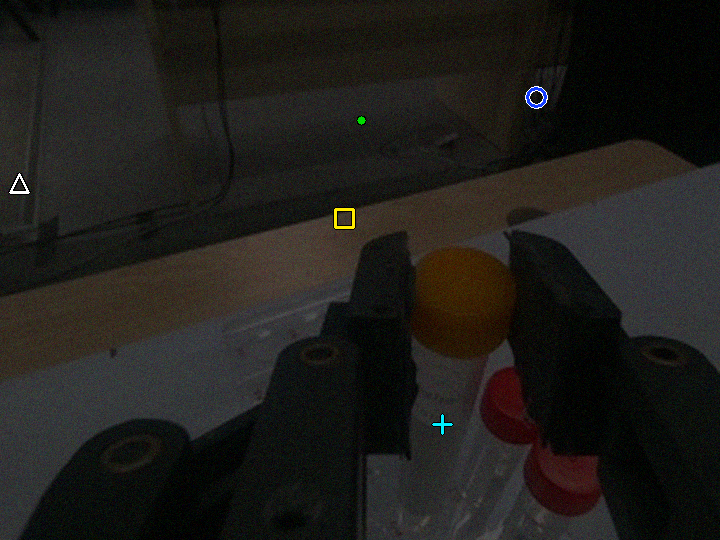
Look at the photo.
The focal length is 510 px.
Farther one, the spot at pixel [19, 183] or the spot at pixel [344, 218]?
The spot at pixel [19, 183]

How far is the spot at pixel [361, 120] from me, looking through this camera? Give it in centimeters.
213.5 centimetres

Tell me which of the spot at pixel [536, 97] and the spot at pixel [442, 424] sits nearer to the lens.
The spot at pixel [442, 424]

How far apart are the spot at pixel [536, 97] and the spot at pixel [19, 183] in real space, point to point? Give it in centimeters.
176.6 centimetres

